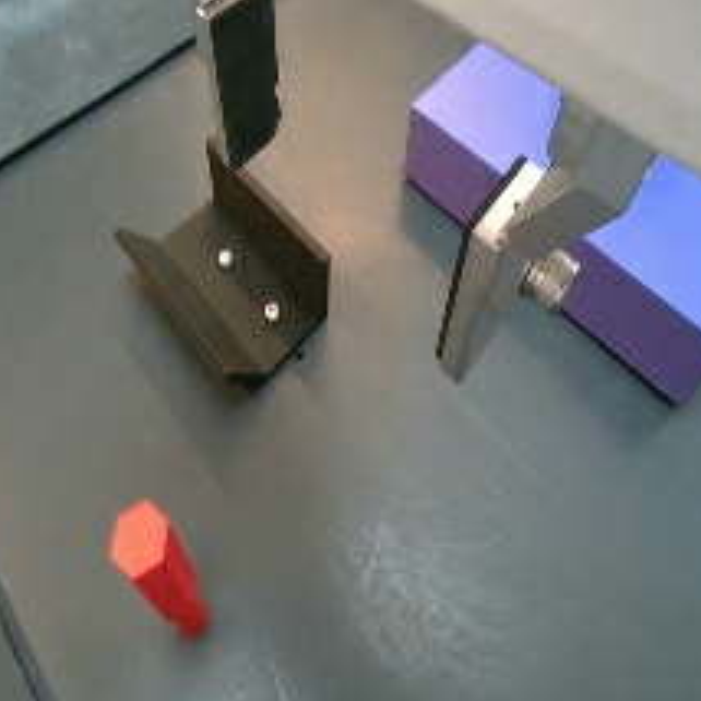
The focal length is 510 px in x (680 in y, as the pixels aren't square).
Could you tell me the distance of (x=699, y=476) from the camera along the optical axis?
0.322 meters

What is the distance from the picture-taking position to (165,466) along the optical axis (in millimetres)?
302

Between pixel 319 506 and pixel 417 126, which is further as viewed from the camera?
pixel 417 126

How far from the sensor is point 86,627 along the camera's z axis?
0.263m

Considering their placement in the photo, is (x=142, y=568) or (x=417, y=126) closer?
(x=142, y=568)

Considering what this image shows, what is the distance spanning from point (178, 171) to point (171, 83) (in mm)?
91

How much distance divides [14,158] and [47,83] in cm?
5.5

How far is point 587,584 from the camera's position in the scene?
29.1 cm

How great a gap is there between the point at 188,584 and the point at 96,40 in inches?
14.97

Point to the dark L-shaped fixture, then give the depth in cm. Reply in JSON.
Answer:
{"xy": [230, 280], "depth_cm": 35.5}

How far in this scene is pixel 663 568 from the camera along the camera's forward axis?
29.7cm

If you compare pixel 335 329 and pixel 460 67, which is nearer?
pixel 335 329

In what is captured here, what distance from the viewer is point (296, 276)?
34.5 centimetres

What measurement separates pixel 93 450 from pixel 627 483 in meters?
0.324

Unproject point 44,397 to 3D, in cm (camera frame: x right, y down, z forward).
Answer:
(-19.7, 2.3, 31.6)

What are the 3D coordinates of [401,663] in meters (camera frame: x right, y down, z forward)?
(0.026, 0.121, 0.268)

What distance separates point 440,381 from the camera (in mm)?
339

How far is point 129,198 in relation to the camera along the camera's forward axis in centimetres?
39.1
